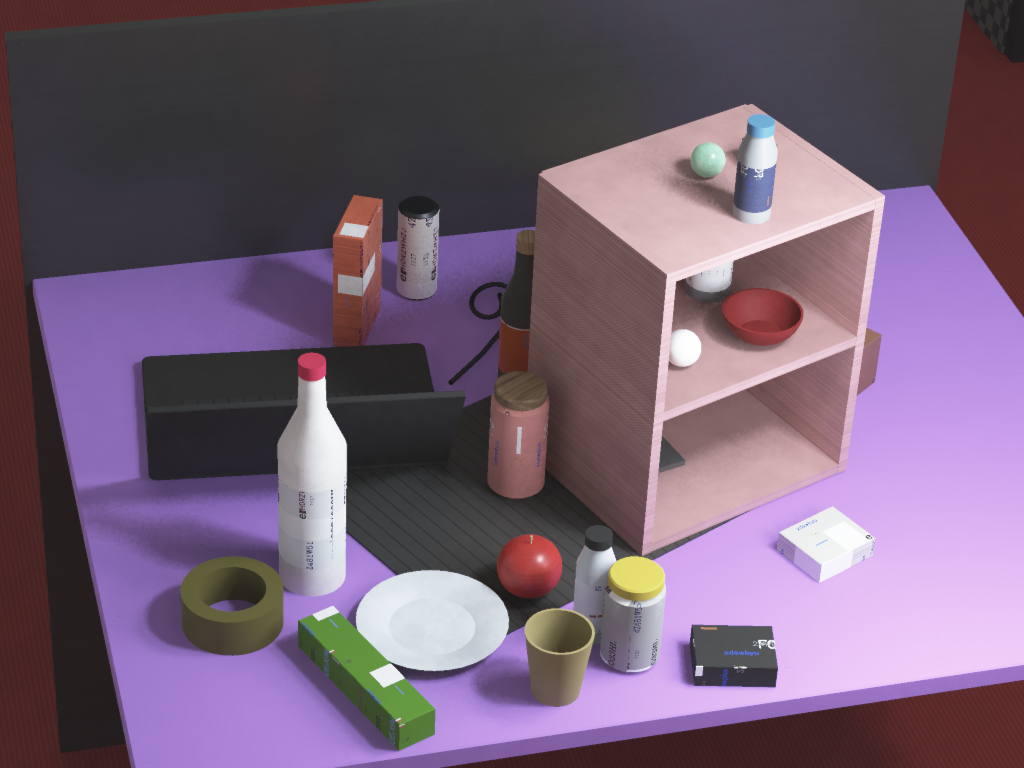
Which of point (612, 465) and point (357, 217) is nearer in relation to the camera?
point (612, 465)

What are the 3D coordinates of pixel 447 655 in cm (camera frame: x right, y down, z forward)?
(-7.1, 29.9, 300.0)

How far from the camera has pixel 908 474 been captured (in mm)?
3318

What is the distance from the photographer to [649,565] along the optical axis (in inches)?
116.89

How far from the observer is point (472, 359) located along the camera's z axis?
3.465m

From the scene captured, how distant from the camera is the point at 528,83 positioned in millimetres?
3600

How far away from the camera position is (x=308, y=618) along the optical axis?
2997 millimetres

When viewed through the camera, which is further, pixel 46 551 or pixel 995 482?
pixel 46 551

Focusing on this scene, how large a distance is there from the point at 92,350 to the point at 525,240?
1.943ft

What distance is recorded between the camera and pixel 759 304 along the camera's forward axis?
320.6 centimetres

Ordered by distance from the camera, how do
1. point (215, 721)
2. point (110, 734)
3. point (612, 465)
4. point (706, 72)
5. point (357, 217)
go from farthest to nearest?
1. point (110, 734)
2. point (706, 72)
3. point (357, 217)
4. point (612, 465)
5. point (215, 721)

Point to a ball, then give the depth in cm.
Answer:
(684, 348), 309.8 cm

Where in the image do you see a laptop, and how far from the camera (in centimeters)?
(263, 424), 310.2 centimeters

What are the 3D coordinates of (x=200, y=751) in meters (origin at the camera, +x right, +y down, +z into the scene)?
(-0.329, 0.388, 2.876)

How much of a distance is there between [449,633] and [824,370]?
58.0cm

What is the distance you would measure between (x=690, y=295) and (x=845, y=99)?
24.76 inches

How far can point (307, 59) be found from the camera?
3.494m

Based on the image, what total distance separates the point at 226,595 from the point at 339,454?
8.78 inches

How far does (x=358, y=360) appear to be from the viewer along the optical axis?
3.438m
